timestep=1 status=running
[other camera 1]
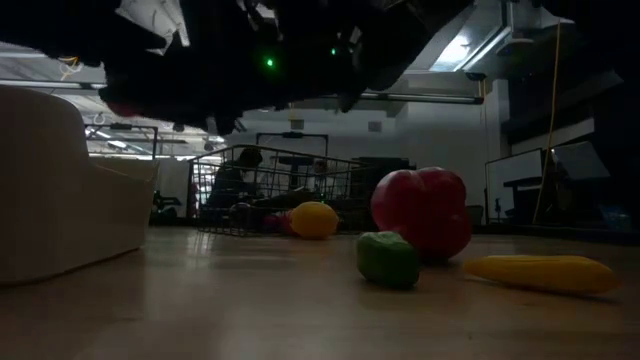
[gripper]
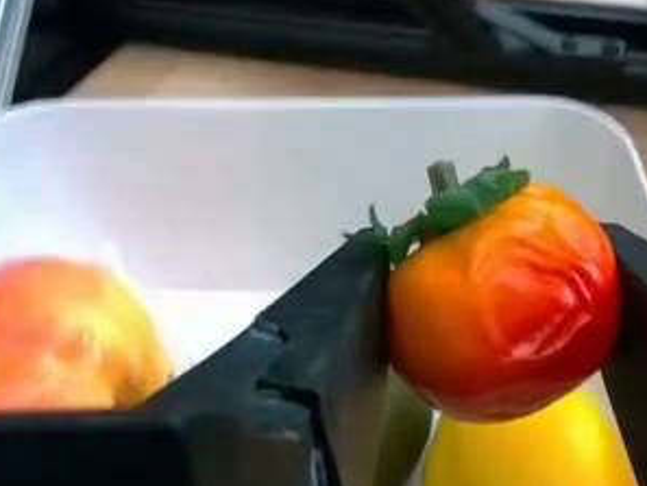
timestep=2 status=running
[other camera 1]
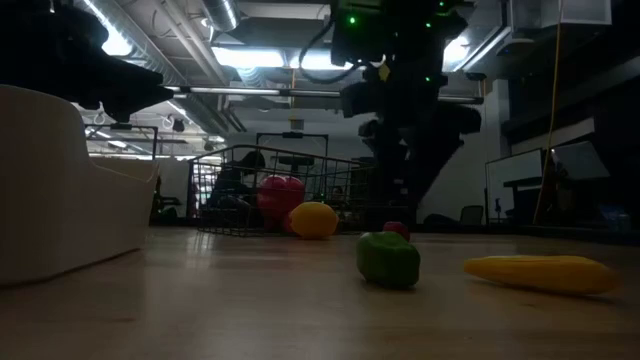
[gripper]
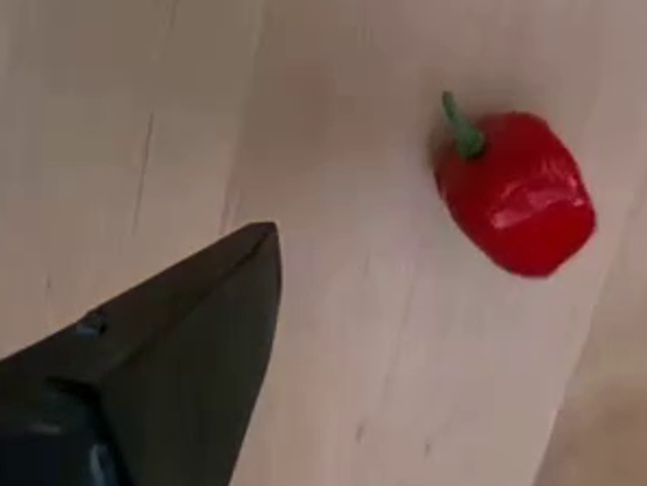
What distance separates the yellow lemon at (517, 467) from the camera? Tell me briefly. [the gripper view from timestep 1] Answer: 0.153 m.
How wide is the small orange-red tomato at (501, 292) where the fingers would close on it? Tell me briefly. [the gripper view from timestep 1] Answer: Looks like 0.032 m.
